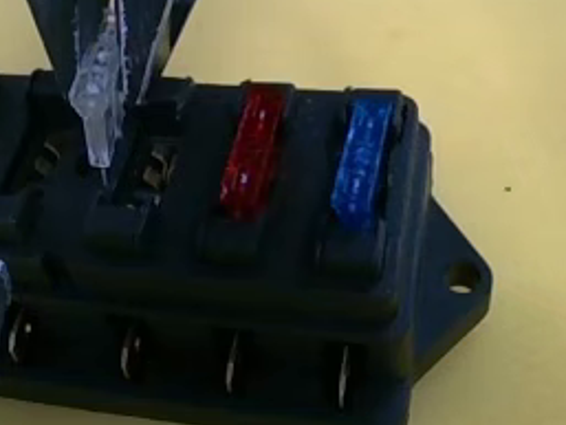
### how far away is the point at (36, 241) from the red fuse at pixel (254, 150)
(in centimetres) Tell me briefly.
3.2 cm

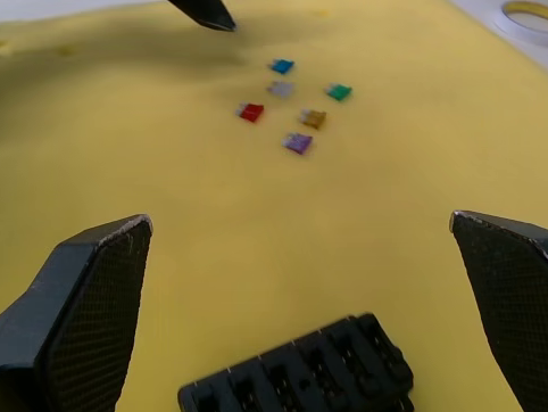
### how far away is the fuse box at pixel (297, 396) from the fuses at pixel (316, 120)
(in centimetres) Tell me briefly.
21.7 cm

